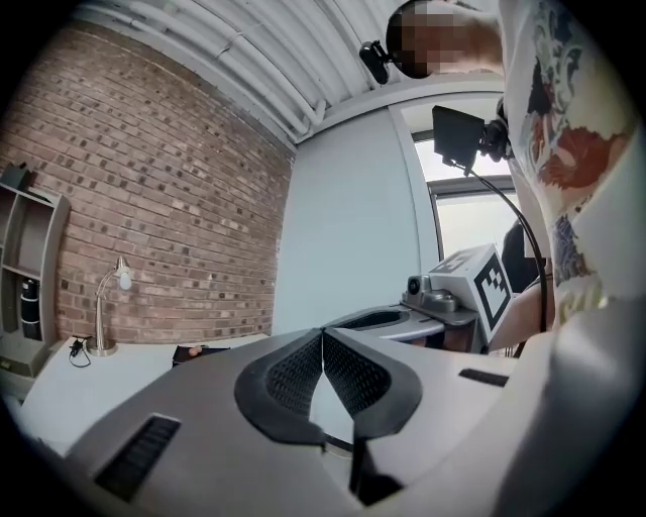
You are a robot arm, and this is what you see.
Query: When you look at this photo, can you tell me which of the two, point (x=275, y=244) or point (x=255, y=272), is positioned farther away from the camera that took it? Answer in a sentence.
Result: Point (x=275, y=244) is farther.
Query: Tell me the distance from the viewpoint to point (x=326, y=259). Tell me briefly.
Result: 104.4 centimeters or so.
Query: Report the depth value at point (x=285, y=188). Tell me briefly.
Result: Approximately 139.0 centimeters.
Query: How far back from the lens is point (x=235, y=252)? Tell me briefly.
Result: Maybe 96.6 centimeters.
